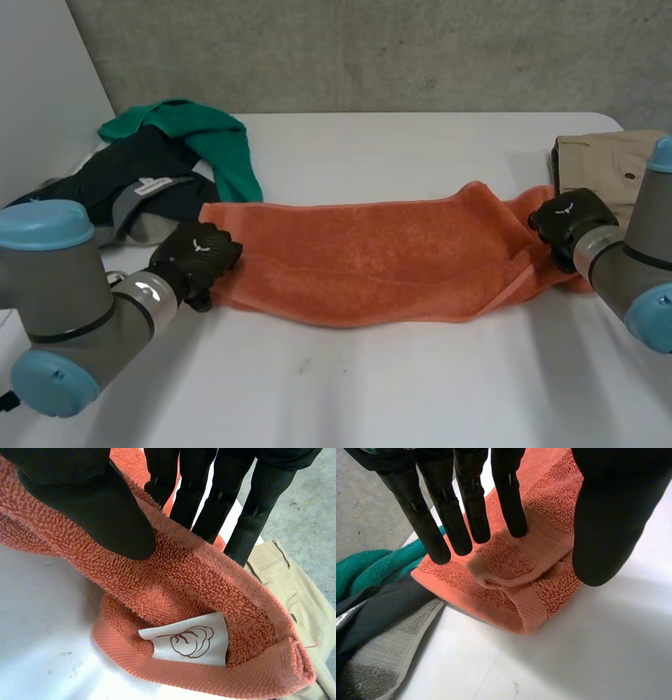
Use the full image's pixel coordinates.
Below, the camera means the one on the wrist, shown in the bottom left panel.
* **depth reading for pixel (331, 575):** 53.9 centimetres.
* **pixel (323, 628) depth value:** 31.9 centimetres.
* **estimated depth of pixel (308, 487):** 49.0 centimetres.
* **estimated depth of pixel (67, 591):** 14.7 centimetres.
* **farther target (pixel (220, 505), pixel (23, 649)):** Pixel (220, 505).
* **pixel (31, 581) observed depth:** 13.4 centimetres.
